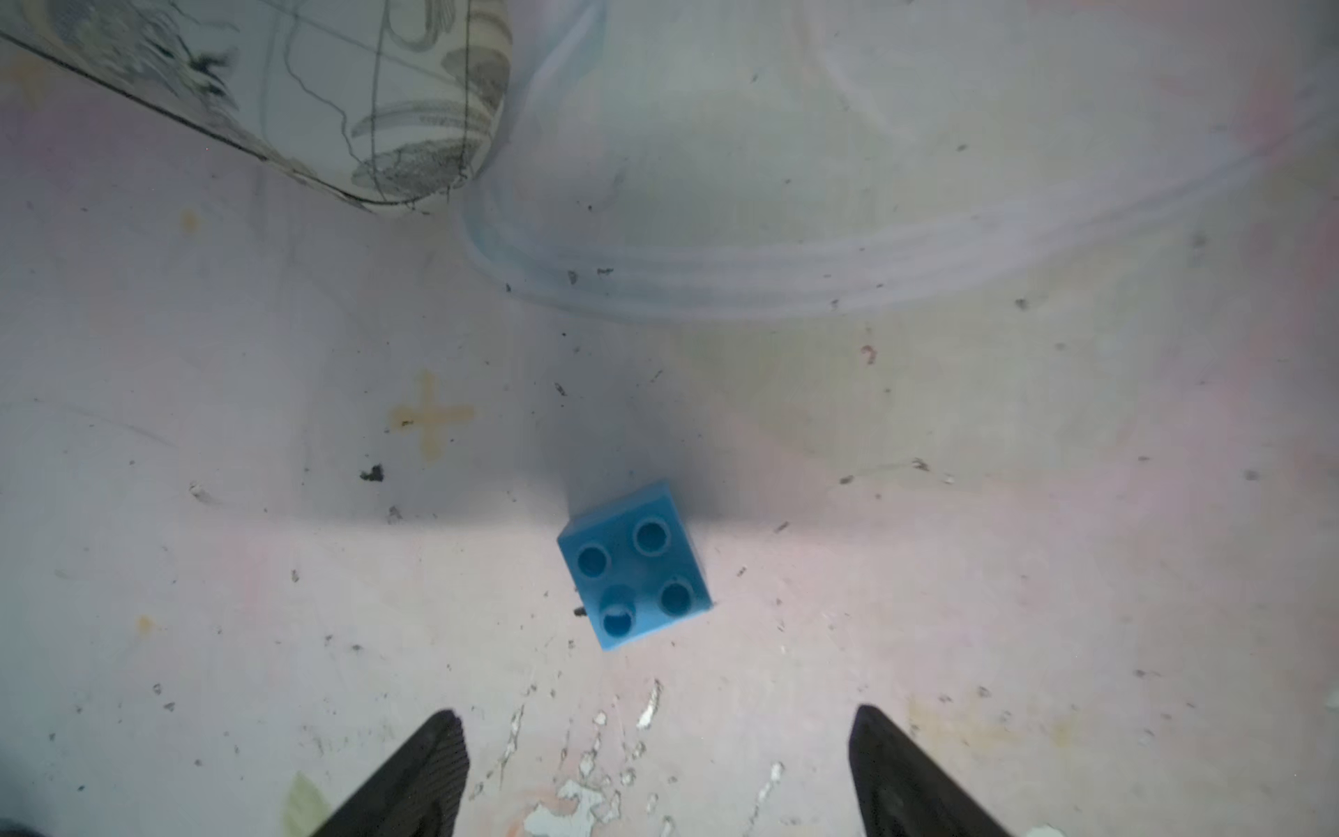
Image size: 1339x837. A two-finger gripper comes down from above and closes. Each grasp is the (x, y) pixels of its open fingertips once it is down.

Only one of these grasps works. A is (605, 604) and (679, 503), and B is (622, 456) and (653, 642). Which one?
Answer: B

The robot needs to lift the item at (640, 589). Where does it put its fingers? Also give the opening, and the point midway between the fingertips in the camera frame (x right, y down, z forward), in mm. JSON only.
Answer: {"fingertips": [[552, 590], [725, 516]], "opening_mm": 55, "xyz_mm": [-5, 29, 136]}

